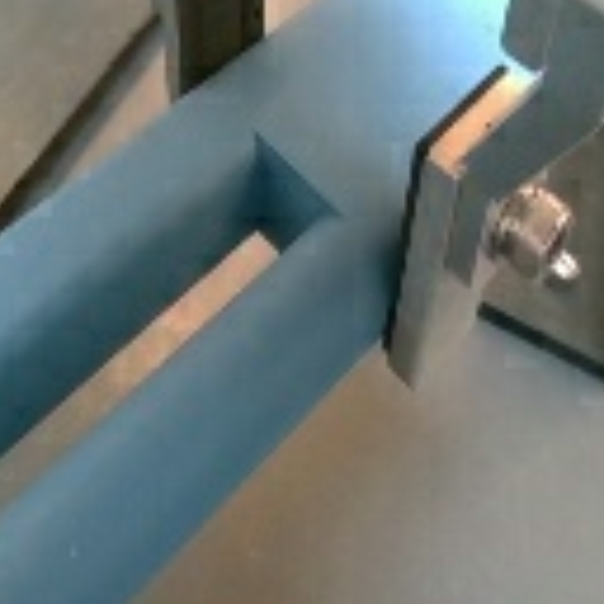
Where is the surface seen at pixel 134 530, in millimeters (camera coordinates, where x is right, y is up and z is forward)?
(-26, -26, 111)

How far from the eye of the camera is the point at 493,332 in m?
0.276

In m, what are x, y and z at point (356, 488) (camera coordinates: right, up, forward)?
(0.018, -0.046, 0.240)

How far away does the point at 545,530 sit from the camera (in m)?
0.237

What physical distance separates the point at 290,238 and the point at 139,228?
3.1 cm

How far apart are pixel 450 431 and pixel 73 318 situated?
15.7 cm

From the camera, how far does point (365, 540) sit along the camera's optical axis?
230 mm

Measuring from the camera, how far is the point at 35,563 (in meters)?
0.104

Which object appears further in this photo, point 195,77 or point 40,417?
point 195,77

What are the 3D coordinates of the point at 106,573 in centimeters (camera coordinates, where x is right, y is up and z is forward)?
(-3.0, -3.1, 10.9)

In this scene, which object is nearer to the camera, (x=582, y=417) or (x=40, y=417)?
(x=40, y=417)

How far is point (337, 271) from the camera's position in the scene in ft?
0.442

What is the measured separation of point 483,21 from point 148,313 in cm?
9.0

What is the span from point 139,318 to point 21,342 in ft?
0.078

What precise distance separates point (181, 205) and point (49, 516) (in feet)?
0.174

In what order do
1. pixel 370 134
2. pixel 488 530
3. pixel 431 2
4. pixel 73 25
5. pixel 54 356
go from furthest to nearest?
1. pixel 73 25
2. pixel 488 530
3. pixel 431 2
4. pixel 370 134
5. pixel 54 356

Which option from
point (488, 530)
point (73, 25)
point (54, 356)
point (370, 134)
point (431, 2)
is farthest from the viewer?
point (73, 25)

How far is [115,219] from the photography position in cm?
13.6

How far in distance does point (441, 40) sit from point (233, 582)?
13.0 cm

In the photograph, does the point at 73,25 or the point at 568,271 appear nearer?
the point at 568,271

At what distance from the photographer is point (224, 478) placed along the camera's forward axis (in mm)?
120

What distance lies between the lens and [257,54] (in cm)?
16.1

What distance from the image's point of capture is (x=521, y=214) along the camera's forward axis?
0.118m
